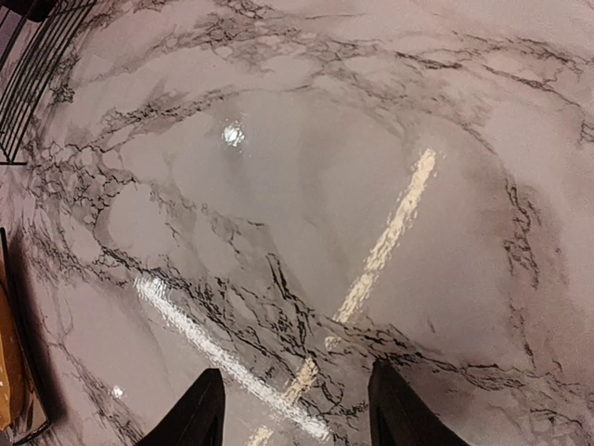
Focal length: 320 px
Now determine: pixel [308, 425] or pixel [104, 412], which is farther from the camera?
pixel [104, 412]
Depth to pixel [248, 395], please. Measure in inches.
roughly 5.3 in
Would pixel [491, 55] be farther from the viewpoint than pixel [252, 122]?
no
Does the camera see pixel [197, 196] from a shorter distance than pixel [521, 325]?
no
How far from pixel [104, 412] is pixel [491, 55] in inches?
roughly 12.4 in
